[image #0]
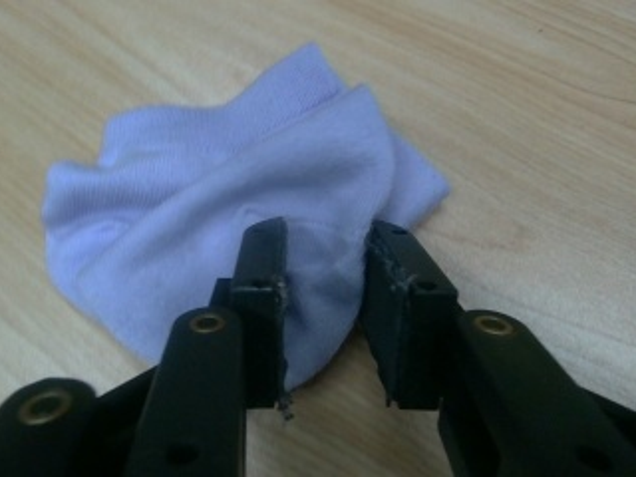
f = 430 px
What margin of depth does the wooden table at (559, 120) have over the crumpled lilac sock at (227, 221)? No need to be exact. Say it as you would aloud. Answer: four centimetres
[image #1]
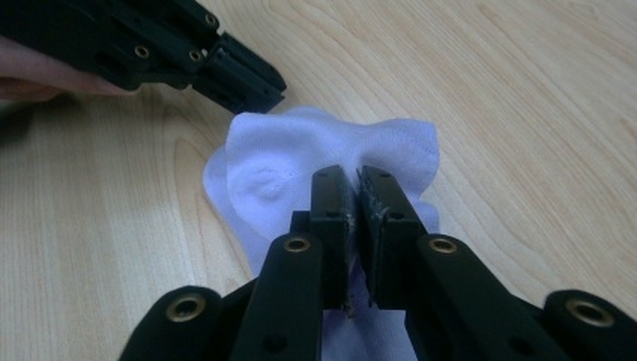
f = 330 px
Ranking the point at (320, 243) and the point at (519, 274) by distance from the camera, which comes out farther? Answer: the point at (519, 274)
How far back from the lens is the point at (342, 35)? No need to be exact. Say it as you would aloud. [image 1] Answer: twenty-two centimetres
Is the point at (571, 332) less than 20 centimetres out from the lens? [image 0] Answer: yes
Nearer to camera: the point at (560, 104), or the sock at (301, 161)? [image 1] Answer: the sock at (301, 161)
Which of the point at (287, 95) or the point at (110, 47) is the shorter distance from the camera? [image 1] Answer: the point at (110, 47)
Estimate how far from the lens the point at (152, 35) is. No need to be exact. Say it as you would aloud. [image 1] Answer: thirteen centimetres
